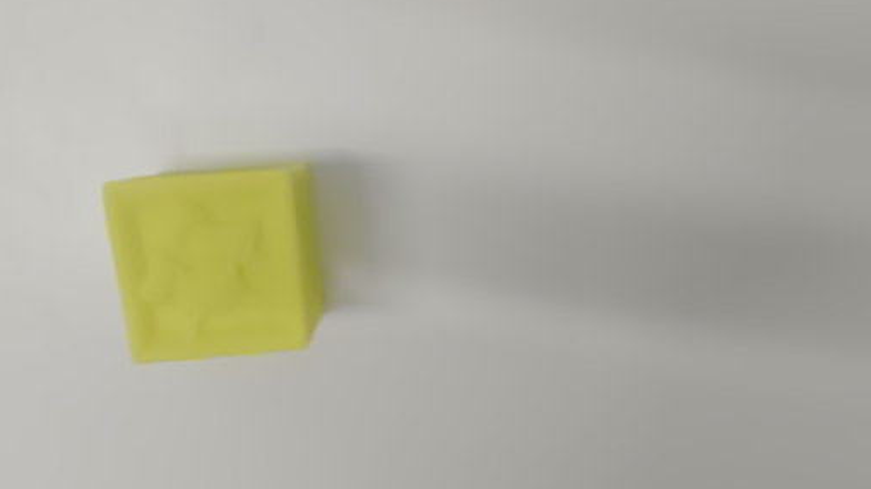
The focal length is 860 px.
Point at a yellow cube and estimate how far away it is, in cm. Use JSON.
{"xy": [213, 247], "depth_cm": 25.5}
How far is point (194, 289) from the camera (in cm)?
25.8
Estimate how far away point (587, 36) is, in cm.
28.6
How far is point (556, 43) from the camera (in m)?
0.286
